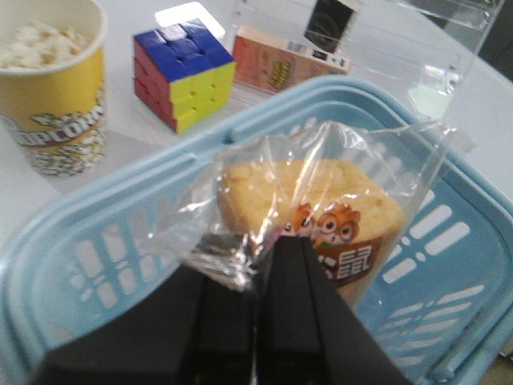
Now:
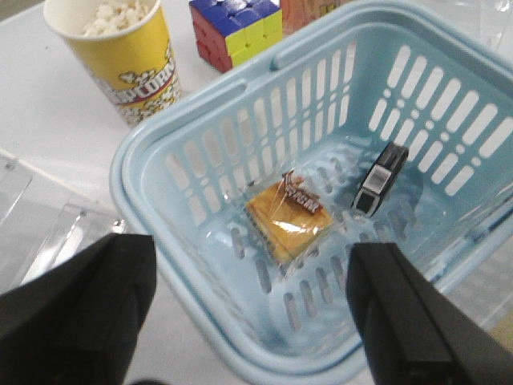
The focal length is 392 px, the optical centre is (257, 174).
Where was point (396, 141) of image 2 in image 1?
hidden
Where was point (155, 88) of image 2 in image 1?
[75, 132]
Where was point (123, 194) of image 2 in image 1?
[13, 311]
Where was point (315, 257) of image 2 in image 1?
hidden
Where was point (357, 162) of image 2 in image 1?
hidden
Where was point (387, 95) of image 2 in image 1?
hidden
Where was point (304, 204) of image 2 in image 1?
hidden
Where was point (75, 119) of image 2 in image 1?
out of view
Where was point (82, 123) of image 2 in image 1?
out of view
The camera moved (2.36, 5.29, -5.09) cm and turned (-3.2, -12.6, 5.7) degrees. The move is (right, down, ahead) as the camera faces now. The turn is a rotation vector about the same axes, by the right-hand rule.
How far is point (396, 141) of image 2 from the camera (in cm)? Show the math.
Same point in image 1: hidden, so can't triangulate
Depth by eye ≈ 48.5 cm
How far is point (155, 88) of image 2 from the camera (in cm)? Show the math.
Same point in image 1: (75, 132)
Lens distortion: small
Without the rotation = (75, 132) rotated by (3.2, 12.6, -5.7) degrees = (167, 127)
Parallax in y = 127 - 88 = 39 px
Pixels from centre = 127 - 174 = -47 px
Depth = (focal length · move down - pixels from centre · move ahead) / parallax = (392 · 5.29 - (-47) · (-5.09)) / 39 = (2073.68 - 239.23) / 39 = 1834.45 / 39 = 47.0 cm
